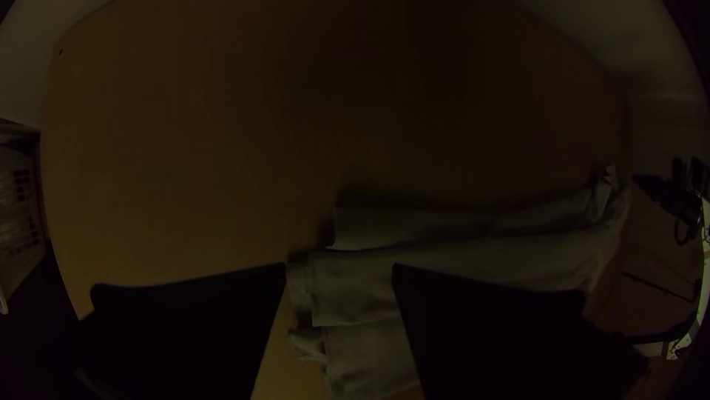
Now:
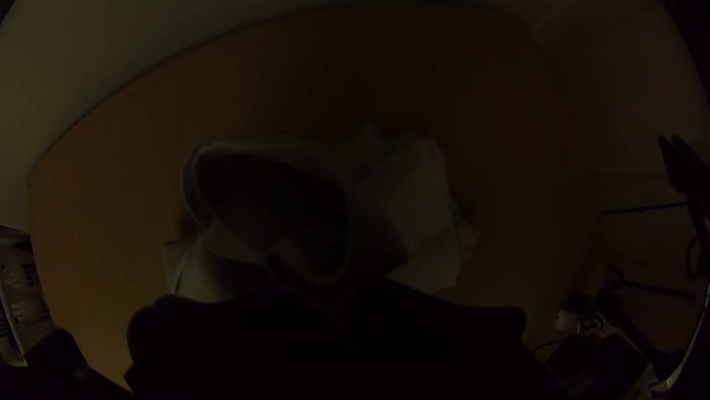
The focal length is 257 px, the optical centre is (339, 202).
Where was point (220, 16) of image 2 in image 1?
out of view
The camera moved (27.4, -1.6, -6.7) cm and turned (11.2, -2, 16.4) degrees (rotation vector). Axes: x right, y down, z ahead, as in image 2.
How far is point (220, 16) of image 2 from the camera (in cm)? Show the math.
In image 1: out of view, so can't triangulate
Depth: about 26.5 cm
